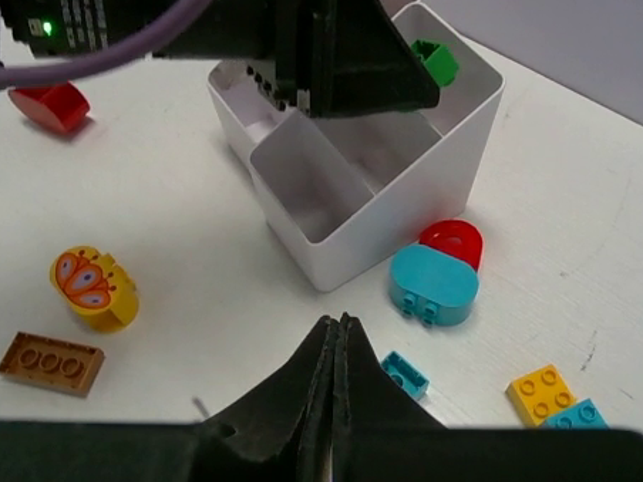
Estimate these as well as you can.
Operator: Answer this for the image: point (117, 346) closer to the camera than point (7, 81)?
Robot: No.
